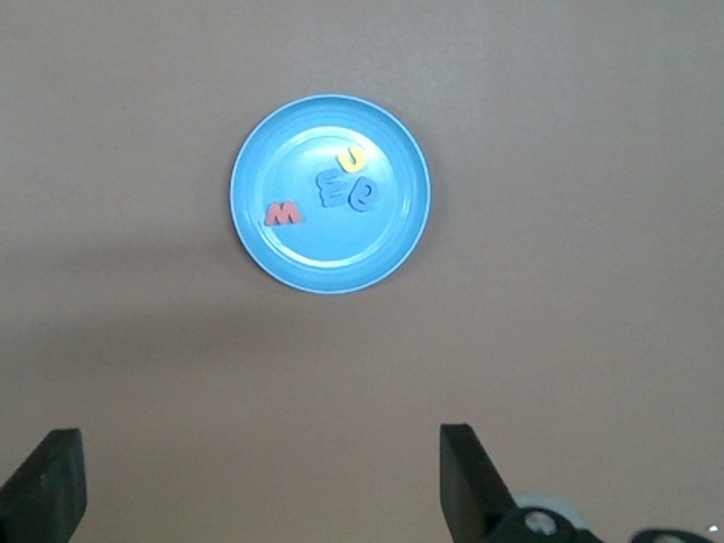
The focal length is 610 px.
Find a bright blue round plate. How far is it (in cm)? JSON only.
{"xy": [328, 181], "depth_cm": 61.2}
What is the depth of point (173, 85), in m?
0.607
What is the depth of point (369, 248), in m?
0.617
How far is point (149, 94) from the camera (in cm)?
60.8
